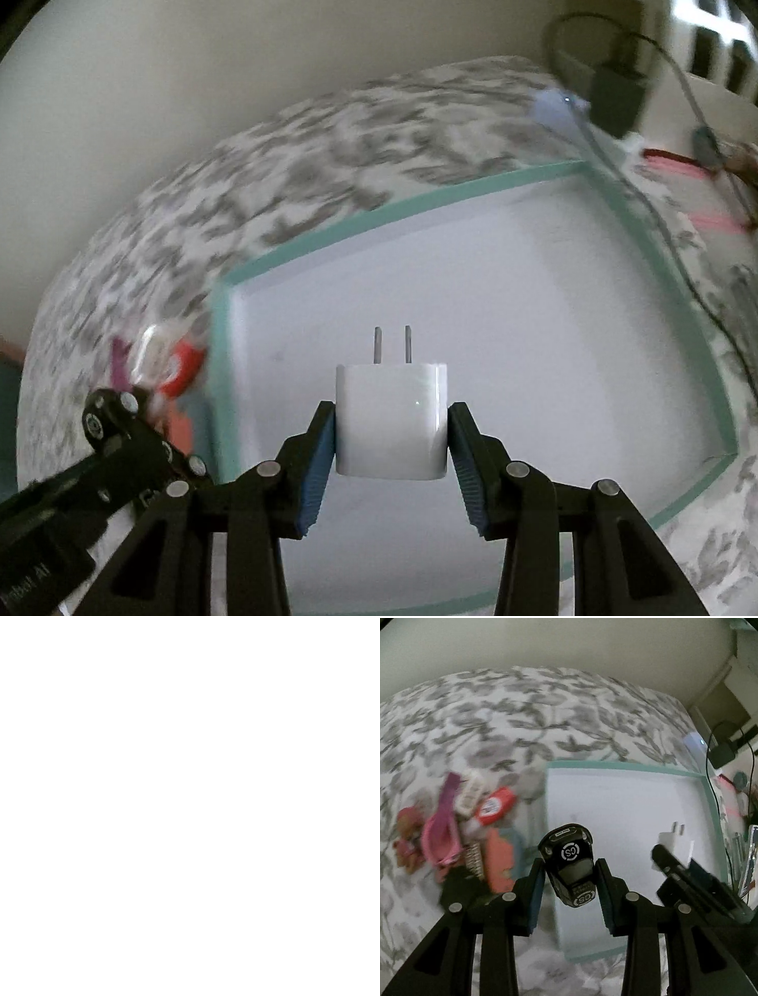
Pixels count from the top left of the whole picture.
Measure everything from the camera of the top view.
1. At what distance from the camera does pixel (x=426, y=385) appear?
Around 0.098 m.
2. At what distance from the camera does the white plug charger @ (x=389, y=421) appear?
Around 0.096 m.
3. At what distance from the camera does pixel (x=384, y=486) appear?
Around 0.152 m.
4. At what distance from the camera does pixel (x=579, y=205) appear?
Around 0.196 m.
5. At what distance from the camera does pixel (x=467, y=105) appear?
Around 0.287 m.
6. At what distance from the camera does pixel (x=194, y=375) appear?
Around 0.218 m.
